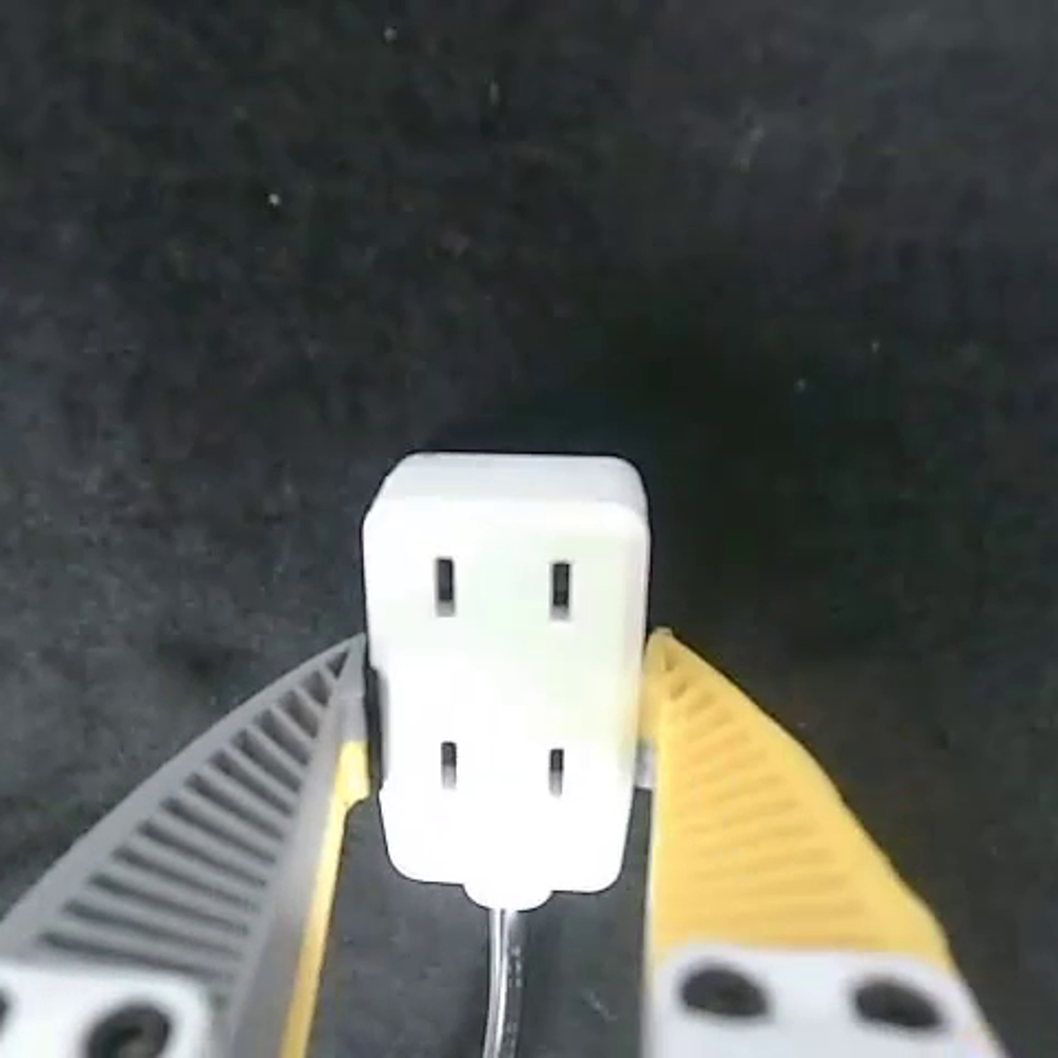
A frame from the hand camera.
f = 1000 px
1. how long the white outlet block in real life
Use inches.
about 2.2 inches
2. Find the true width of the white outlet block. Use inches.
about 1.1 inches
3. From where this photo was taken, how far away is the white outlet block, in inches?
about 4.2 inches
